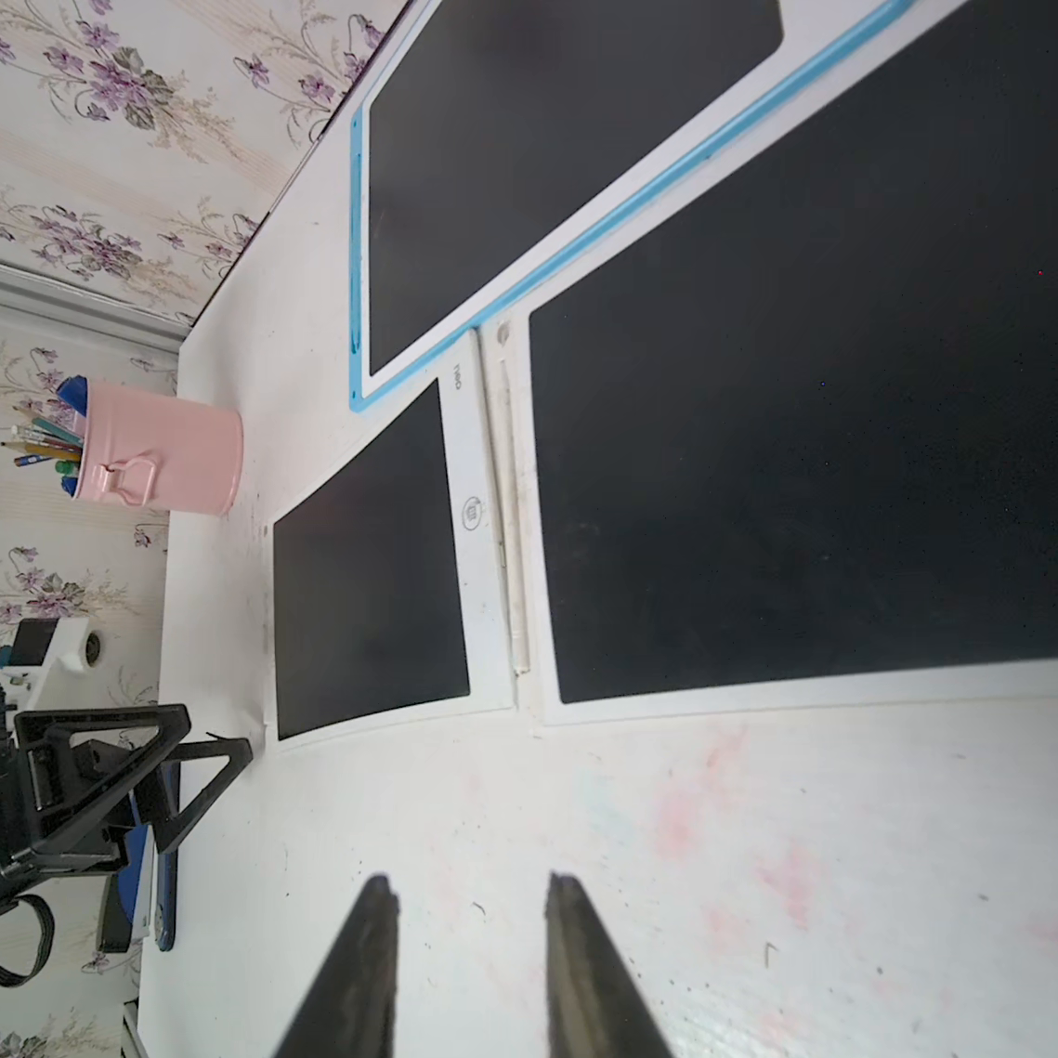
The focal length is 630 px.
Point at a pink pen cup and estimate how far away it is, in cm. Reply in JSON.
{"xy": [162, 443], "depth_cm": 49.0}
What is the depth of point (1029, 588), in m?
0.124
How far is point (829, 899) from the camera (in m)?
0.149
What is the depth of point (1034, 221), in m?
0.128
